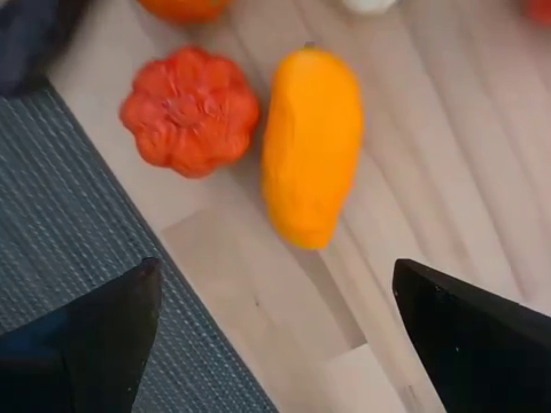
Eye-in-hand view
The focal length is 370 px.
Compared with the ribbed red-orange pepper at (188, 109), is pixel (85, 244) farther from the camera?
yep
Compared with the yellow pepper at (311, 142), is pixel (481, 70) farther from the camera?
yep
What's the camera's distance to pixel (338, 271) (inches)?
Roughly 10.8 in from the viewpoint.
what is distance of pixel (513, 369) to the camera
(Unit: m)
0.069 m, roughly.
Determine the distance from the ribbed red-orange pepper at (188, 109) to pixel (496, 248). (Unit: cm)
Straight line: 23.4 cm.
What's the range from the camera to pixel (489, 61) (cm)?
Somewhere near 24.8 cm.
